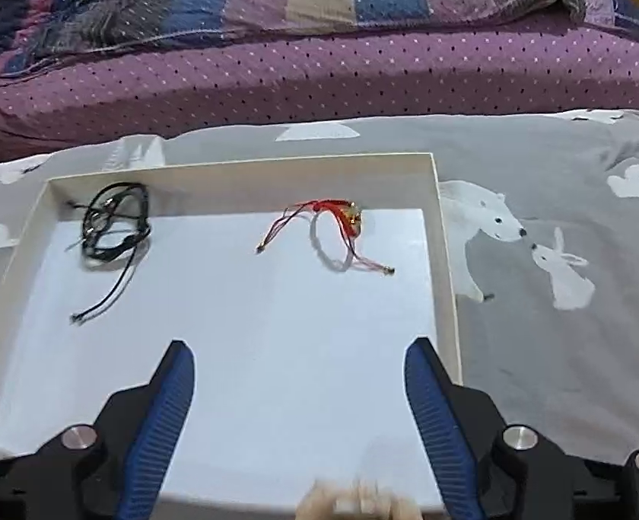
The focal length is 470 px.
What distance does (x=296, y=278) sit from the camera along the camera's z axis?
32.1 centimetres

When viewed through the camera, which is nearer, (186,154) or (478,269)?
(478,269)

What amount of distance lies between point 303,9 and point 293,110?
23.8 cm

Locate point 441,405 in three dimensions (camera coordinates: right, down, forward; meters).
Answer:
(0.026, 0.031, 0.095)

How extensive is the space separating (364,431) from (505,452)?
197 mm

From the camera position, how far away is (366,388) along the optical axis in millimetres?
275

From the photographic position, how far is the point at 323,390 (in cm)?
27.7

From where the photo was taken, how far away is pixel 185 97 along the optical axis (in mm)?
993

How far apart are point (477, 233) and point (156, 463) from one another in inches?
11.11

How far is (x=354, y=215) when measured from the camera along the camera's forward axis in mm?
340

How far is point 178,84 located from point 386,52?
0.472 meters

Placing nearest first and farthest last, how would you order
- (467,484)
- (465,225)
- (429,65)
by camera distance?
(467,484) < (465,225) < (429,65)

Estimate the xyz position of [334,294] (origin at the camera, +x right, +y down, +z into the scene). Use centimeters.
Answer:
(1.0, 2.3, 31.2)

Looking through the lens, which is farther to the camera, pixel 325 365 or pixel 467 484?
pixel 325 365

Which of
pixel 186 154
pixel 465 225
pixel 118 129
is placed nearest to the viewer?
pixel 465 225

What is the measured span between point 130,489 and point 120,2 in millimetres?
1474

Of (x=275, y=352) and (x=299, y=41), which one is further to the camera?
(x=299, y=41)

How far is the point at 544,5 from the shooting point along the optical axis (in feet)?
2.792

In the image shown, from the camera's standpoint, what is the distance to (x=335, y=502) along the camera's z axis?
199 mm

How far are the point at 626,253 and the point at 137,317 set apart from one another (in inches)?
14.20

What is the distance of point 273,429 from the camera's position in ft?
0.877

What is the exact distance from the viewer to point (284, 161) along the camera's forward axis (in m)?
0.338

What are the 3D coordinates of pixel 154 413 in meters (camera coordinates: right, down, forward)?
(-0.033, 0.032, 0.088)
